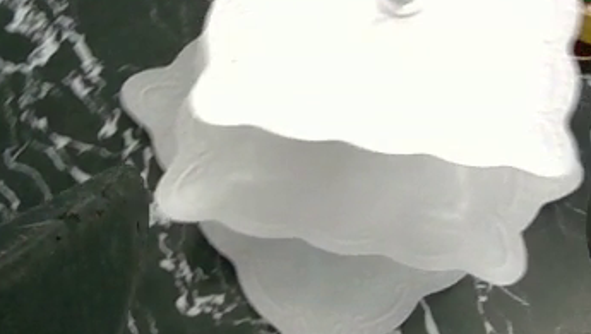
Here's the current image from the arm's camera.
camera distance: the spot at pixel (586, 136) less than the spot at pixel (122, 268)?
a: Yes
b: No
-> b
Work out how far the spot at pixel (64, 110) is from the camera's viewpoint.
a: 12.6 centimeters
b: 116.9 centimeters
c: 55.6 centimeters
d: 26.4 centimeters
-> c
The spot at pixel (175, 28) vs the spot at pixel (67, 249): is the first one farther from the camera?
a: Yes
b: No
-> a
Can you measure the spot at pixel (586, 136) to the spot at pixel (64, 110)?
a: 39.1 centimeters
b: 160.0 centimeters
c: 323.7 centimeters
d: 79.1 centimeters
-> a
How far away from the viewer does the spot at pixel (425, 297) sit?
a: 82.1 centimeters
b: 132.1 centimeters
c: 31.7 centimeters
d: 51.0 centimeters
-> d
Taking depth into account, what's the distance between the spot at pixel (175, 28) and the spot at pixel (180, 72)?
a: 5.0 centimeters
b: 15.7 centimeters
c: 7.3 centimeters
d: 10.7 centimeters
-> a
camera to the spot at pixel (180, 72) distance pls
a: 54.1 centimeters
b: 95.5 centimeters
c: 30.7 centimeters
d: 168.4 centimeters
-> a
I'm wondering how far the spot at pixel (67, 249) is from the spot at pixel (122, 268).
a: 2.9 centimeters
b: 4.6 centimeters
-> a
